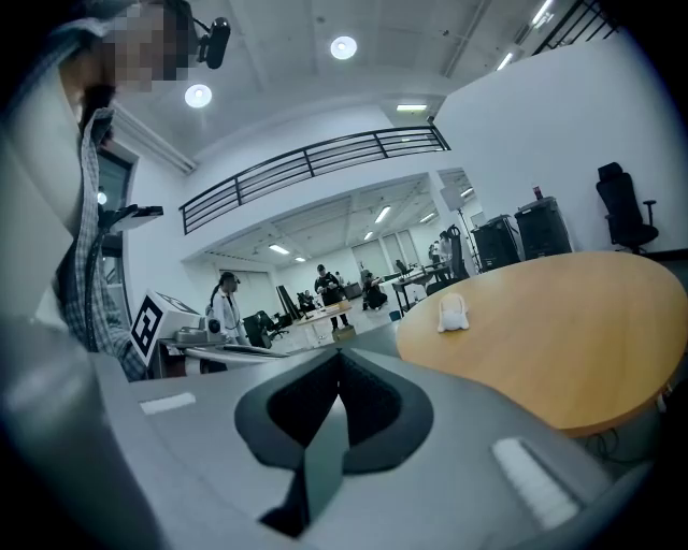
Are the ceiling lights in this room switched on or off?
On
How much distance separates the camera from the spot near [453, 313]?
About 39 centimeters from the camera.
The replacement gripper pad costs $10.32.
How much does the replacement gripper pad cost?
The replacement gripper pad costs $10.32.
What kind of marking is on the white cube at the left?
It has a bold black-and-white square marker pattern, a bit like a simple QR code.
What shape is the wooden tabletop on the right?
Rounded, like an oval
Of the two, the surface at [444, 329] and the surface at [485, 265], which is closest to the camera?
The surface at [444, 329], by the look of it.
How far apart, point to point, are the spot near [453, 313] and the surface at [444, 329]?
Close to 5 centimeters.
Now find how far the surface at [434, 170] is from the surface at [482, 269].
Just about 189 centimeters.
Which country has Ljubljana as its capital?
Ljubljana is the capital of Slovenia.
